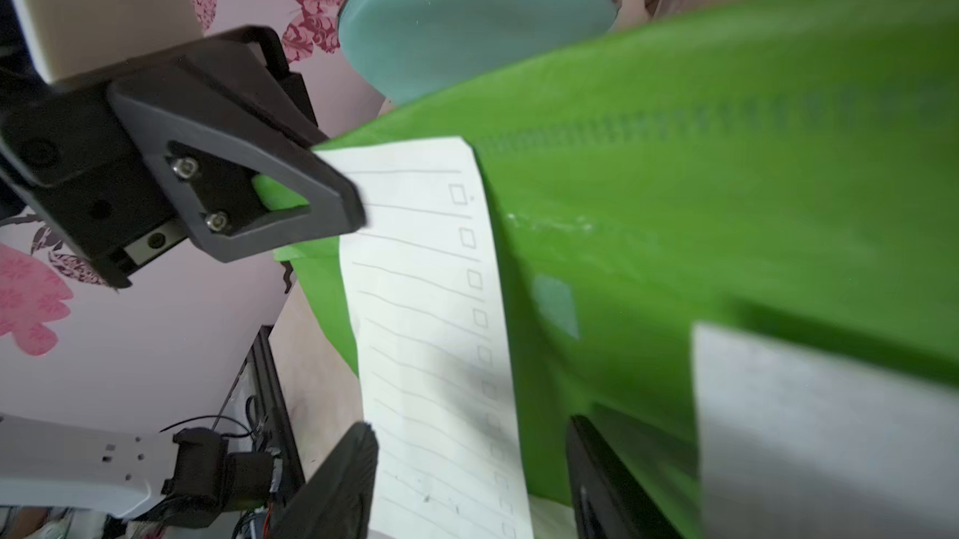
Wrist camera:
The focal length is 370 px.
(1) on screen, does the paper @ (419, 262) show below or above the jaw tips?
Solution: above
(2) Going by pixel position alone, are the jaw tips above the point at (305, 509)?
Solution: yes
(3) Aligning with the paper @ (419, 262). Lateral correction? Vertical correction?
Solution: left: 1.5 centimeters, up: 3.6 centimeters
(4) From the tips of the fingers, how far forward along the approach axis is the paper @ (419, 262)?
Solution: ~2.6 centimeters
